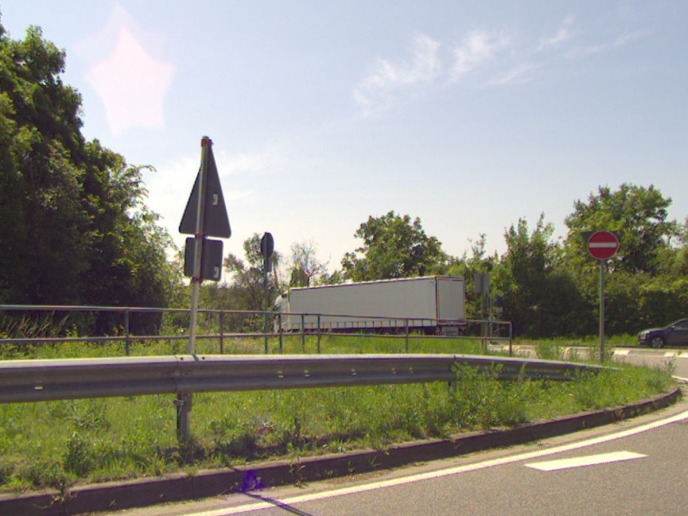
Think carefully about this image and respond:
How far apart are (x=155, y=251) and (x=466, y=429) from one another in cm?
2267

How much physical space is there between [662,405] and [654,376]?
6.48ft

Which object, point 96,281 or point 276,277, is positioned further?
point 276,277

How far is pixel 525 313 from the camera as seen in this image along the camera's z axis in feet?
169

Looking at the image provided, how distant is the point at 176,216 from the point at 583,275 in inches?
1821

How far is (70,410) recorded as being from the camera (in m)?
6.63

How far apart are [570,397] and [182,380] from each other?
5570 millimetres

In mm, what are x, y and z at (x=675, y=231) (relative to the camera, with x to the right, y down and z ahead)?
(20204, -1476, 52513)

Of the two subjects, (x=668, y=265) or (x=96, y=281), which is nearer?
(x=96, y=281)

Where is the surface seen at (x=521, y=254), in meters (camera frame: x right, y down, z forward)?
(10.76, -0.13, 51.16)

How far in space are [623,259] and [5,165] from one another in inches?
1718

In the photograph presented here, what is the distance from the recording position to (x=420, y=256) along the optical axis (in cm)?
6626

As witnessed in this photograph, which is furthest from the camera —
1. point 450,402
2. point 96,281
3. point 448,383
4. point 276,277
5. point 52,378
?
point 276,277

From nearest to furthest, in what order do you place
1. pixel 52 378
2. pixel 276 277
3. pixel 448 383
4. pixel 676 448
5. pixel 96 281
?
pixel 52 378
pixel 676 448
pixel 448 383
pixel 96 281
pixel 276 277

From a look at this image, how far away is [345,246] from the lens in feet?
213

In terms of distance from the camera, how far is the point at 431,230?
65.3m

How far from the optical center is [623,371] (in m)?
13.5

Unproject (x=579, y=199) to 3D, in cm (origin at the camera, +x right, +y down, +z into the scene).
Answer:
(1632, -392, 5900)

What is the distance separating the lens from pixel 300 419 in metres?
7.31

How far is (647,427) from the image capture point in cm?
923

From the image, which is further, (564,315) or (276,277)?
(276,277)

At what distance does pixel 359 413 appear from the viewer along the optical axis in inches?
291

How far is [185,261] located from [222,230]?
0.54 metres
